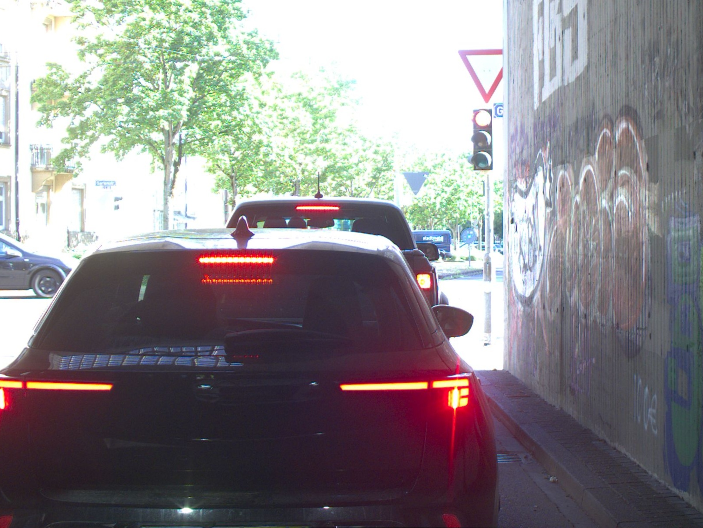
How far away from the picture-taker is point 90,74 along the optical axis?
67.7m

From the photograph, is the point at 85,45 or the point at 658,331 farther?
the point at 85,45

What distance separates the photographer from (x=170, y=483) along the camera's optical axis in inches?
179

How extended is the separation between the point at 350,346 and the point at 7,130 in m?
56.0

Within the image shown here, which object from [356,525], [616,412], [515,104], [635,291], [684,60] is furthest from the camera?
[515,104]

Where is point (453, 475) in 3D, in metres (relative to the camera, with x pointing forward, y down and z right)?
(4.74, 0.66, 0.32)

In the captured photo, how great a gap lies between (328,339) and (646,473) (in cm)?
467

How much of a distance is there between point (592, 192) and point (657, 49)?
7.99ft

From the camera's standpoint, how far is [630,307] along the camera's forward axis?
32.3ft

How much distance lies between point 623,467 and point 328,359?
497 centimetres

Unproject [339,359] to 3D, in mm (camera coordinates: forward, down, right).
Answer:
(4762, 299, -37)

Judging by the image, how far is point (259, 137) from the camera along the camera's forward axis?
207 ft

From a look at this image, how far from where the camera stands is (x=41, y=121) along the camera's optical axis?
2430 inches

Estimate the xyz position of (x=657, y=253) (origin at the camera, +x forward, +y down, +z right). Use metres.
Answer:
(8.99, -0.06, 1.83)

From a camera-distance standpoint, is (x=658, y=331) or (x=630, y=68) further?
(x=630, y=68)

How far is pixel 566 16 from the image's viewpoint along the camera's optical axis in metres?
12.5

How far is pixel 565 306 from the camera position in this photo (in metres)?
12.7

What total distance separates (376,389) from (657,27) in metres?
4.97

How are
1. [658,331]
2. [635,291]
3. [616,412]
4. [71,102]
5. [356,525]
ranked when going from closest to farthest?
[356,525]
[658,331]
[635,291]
[616,412]
[71,102]

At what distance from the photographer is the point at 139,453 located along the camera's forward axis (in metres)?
4.59

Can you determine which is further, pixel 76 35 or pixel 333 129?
pixel 333 129

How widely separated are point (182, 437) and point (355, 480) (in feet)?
1.77

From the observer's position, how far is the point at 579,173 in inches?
471
